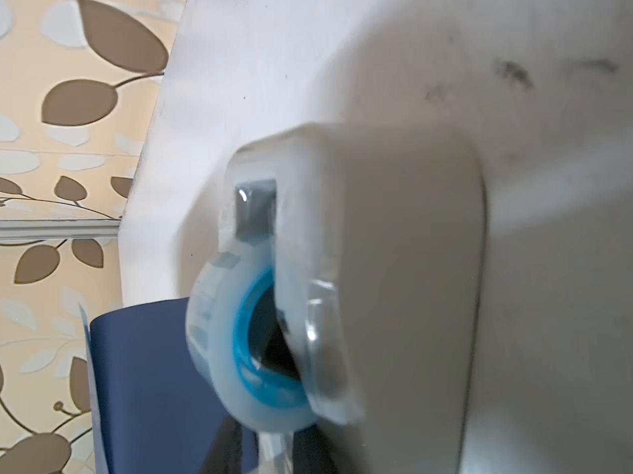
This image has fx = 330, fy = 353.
The estimated depth of the spot at (309, 348) from the camera is 70 mm.
Of the two, the spot at (16, 293) and the spot at (423, 347), the farther is the spot at (16, 293).
The spot at (428, 385) and the spot at (301, 199) are 52 mm apart.
